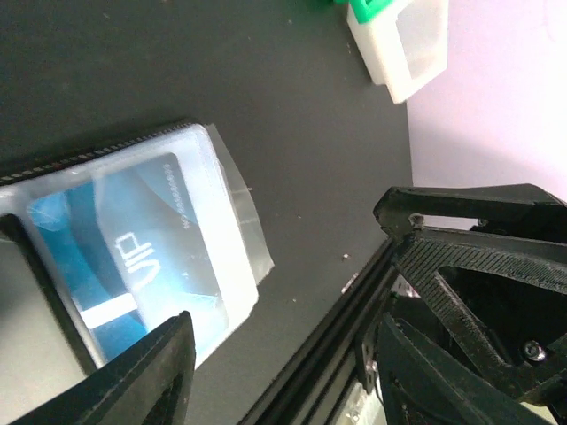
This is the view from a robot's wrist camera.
gripper to the blue credit card @ (122, 236) move?? left right up down fwd back
(Unit: cm) Number only. Count right and down and forward as positive.
(-5.8, -1.1, 3.5)

